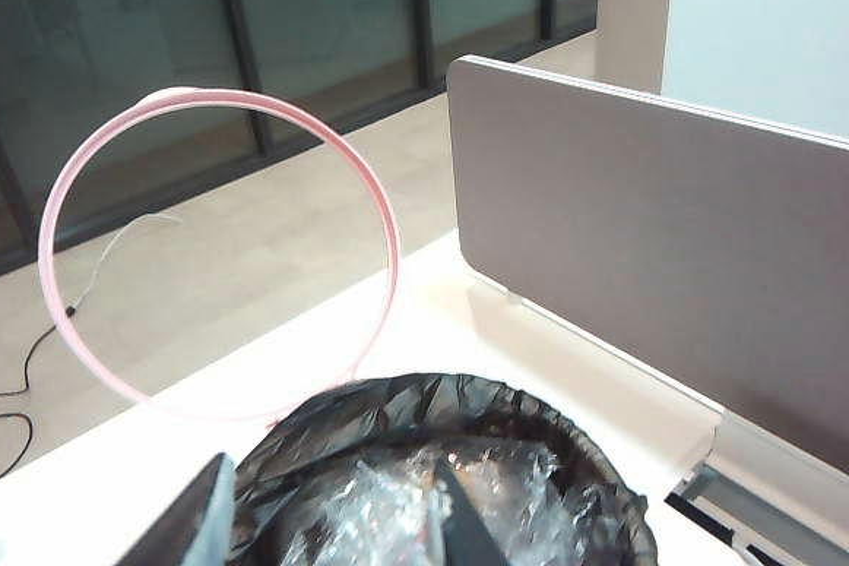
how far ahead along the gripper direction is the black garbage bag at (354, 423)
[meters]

It's 0.218 m.

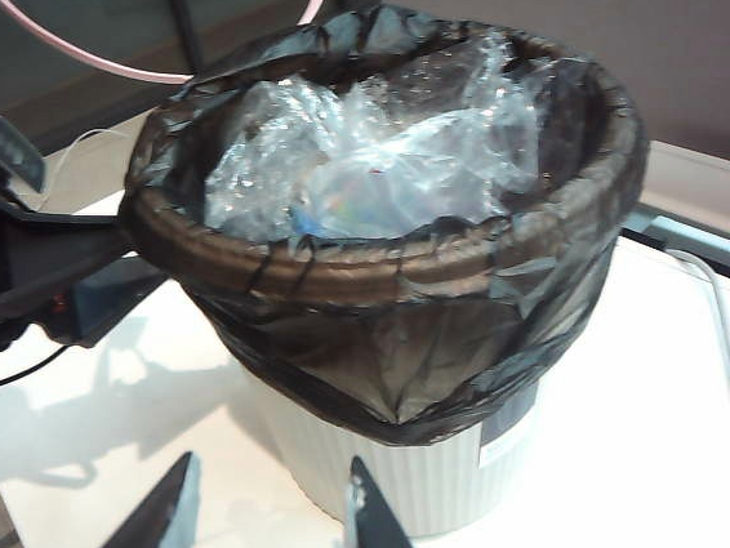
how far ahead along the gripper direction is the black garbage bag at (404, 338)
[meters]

It's 0.105 m.

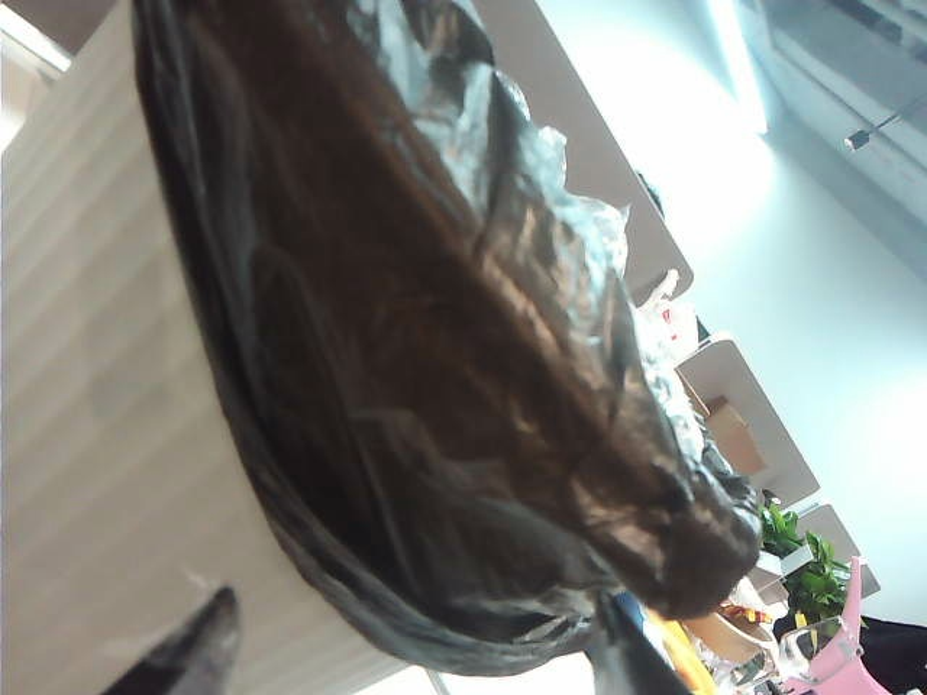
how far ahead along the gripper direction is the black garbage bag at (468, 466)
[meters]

It's 0.020 m.

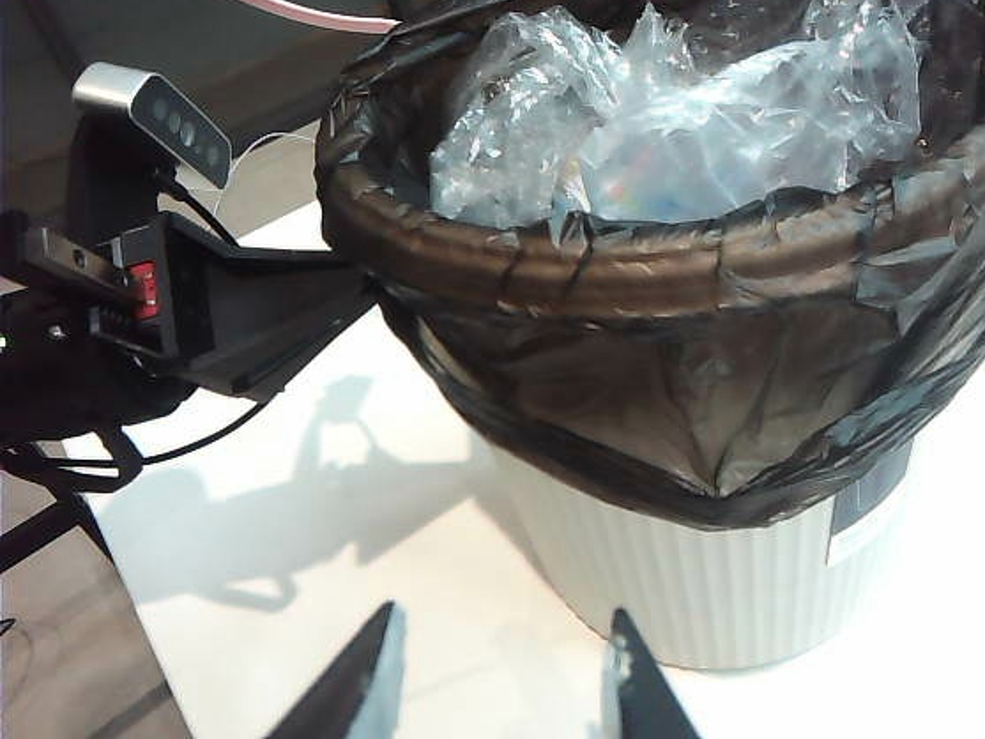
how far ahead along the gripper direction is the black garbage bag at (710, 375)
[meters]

It's 0.107 m.

